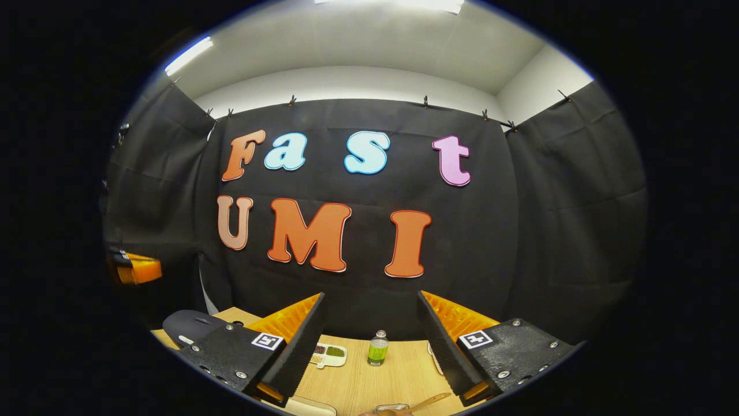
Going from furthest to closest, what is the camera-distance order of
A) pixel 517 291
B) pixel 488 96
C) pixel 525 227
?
pixel 488 96, pixel 525 227, pixel 517 291

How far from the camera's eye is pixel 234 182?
30.37 inches

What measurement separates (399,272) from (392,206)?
0.298 m

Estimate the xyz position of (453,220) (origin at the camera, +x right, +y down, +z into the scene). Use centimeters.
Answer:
(35.0, 4.0, 73.1)

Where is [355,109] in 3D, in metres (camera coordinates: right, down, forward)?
(-0.082, -0.620, 0.850)

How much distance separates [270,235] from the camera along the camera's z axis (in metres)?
0.716

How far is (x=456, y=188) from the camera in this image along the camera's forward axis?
0.767m

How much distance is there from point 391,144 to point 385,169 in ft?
0.516

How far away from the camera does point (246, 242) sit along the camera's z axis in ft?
2.348

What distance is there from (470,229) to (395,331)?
60.1 cm

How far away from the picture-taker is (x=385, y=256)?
702mm

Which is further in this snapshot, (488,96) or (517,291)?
(488,96)

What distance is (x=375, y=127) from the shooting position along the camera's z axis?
82.5 cm

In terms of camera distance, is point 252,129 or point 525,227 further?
point 252,129

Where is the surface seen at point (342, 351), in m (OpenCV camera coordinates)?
(-0.112, 0.618, 0.524)

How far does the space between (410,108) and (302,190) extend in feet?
2.510

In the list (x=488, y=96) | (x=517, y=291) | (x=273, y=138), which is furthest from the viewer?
(x=488, y=96)

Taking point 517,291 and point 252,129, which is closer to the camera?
point 517,291

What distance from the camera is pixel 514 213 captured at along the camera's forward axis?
740 millimetres

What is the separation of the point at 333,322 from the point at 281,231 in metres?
0.492

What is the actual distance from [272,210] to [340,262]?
1.284 ft

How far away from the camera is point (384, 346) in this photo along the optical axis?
42.3cm

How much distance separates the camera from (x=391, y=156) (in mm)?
794
